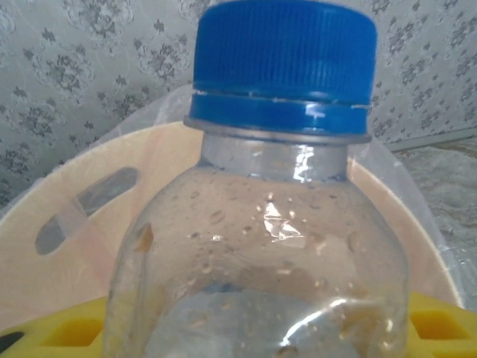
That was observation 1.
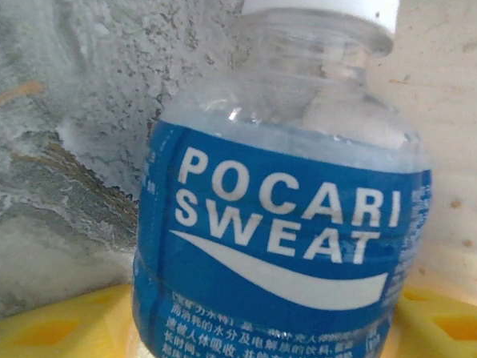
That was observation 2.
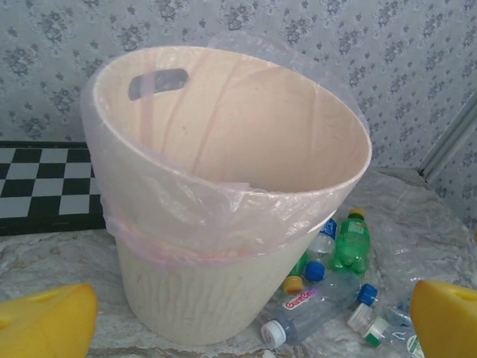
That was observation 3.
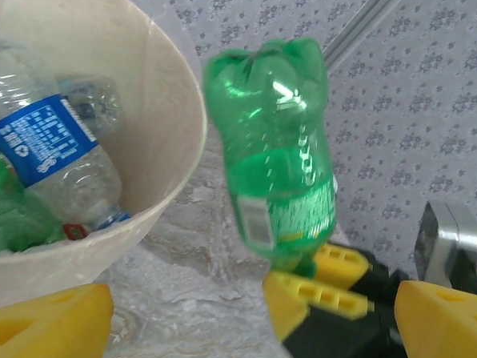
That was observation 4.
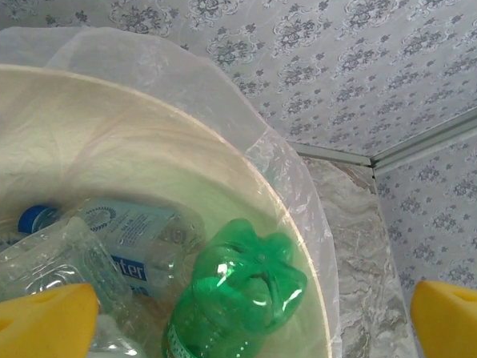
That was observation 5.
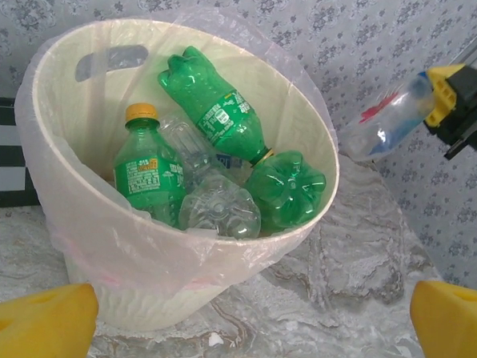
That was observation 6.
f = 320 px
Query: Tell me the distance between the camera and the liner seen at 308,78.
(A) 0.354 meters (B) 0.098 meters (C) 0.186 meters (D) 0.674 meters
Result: A
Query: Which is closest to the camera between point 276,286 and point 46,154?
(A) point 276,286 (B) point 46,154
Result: B
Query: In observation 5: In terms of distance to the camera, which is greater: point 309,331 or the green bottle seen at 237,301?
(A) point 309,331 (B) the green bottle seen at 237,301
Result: A
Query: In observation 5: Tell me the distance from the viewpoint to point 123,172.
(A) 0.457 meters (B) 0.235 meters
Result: B
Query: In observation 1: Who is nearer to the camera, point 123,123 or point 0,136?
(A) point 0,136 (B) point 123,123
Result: B
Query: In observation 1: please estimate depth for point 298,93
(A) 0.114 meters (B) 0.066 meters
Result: B
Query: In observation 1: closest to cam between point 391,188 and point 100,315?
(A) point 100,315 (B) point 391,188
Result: A
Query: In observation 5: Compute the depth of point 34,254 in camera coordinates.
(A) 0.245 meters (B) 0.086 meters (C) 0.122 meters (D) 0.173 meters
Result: D
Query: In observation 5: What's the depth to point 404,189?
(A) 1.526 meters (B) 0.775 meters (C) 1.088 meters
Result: B
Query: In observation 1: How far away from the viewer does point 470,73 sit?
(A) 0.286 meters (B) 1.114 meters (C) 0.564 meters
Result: C
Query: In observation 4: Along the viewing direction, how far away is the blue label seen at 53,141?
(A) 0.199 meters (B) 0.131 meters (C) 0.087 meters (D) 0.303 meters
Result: A
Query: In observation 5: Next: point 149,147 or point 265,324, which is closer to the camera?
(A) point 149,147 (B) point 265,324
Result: B
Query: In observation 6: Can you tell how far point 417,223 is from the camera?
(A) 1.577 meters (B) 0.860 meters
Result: B
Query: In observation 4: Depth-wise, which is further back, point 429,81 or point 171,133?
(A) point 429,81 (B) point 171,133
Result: A
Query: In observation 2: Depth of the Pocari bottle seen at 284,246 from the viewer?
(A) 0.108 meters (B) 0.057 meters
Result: B
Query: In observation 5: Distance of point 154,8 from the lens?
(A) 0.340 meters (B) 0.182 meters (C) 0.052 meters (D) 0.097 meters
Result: A
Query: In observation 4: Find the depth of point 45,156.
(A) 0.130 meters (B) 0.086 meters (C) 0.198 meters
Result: C
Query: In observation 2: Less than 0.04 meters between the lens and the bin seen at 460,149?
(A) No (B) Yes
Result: A
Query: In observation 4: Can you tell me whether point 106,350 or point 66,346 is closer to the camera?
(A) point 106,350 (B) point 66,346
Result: B
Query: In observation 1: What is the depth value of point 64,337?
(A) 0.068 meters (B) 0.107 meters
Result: A
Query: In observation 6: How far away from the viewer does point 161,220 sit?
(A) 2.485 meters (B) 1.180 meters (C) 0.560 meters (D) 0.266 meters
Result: D
